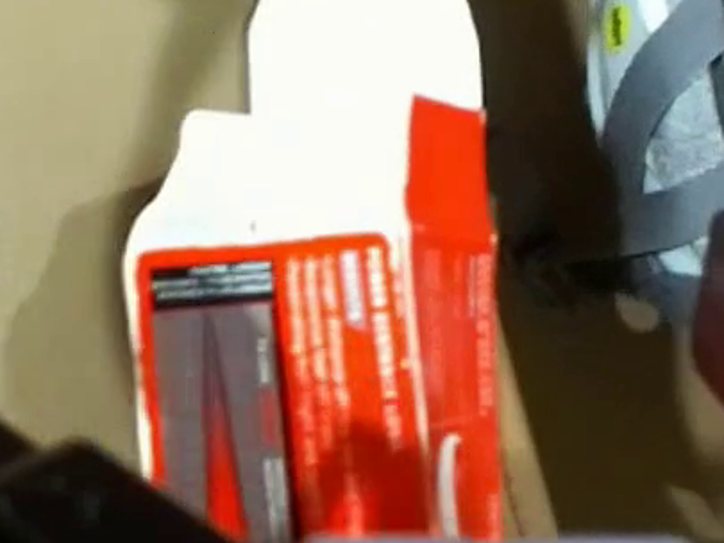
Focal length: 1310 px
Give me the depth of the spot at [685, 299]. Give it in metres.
It's roughly 0.391m from the lens.
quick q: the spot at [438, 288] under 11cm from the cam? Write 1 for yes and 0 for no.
0
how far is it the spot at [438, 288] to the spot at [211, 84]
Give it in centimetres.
Around 5.7cm, point to point.
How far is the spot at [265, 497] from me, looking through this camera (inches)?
Roughly 8.1in.
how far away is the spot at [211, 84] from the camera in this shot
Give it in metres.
Its depth is about 0.242m.
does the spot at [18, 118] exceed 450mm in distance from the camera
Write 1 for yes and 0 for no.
0
